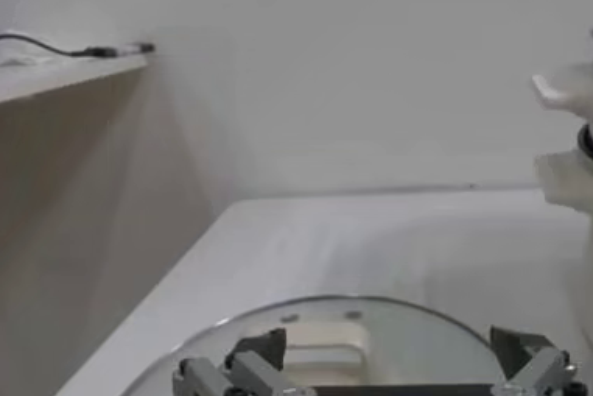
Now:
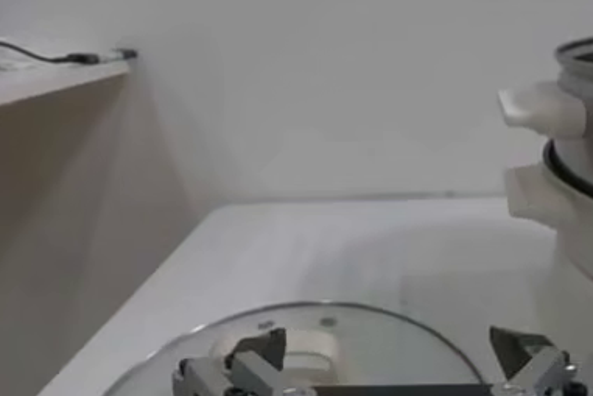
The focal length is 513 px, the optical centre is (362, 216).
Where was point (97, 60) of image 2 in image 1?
[115, 53]
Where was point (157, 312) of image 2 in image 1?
[179, 306]
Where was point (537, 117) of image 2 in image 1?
[577, 99]
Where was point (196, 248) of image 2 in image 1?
[216, 242]
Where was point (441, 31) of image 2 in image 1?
[462, 20]
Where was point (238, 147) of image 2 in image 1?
[257, 140]
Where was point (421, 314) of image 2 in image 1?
[447, 306]
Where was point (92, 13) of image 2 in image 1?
[110, 6]
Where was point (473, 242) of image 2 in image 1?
[498, 234]
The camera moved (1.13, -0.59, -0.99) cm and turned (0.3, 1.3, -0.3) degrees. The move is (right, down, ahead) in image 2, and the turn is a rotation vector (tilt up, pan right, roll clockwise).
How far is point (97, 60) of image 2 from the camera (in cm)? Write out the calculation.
Same point in image 1: (115, 53)
Lens distortion: small
Corrected for the turn = (115, 53) rotated by (-0.3, -1.3, 0.3) degrees = (102, 53)
Shift in y = 53 - 60 = -7 px, too small to triangulate
Estimated depth ≈ 62.9 cm
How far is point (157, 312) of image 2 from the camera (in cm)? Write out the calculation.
Same point in image 1: (179, 306)
Lens distortion: small
Corrected for the turn = (179, 306) rotated by (-0.3, -1.3, 0.3) degrees = (165, 309)
Shift in x = 165 - 157 = 8 px, too small to triangulate
Estimated depth ≈ 48.9 cm
